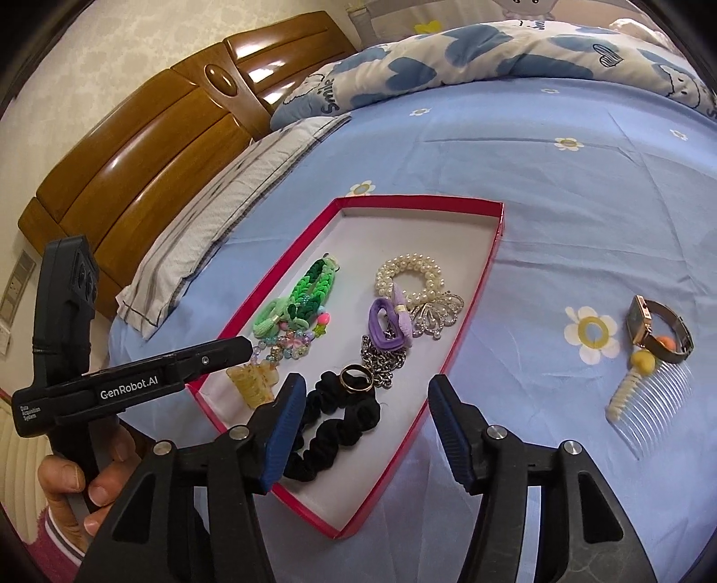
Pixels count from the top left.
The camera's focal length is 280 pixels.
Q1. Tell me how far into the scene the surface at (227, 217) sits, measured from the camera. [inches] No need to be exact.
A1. 20

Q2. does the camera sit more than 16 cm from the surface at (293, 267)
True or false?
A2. true

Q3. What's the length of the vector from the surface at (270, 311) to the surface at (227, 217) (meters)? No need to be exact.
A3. 0.35

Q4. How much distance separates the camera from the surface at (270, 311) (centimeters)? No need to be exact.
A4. 28

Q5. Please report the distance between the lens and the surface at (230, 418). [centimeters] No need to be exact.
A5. 22

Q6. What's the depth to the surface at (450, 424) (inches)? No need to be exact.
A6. 3

